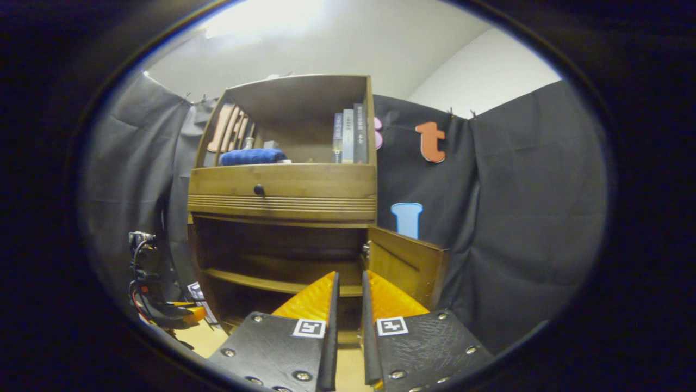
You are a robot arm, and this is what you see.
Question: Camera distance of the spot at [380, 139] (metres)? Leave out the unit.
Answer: 0.845

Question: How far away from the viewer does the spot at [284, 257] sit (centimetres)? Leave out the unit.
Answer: 65.5

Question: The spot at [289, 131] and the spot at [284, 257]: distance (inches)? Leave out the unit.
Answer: 25.8

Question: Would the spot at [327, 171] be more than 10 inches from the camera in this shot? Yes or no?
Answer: Yes.

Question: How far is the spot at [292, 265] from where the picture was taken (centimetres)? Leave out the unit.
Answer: 58.2

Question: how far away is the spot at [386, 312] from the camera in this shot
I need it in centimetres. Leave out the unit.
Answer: 8.0

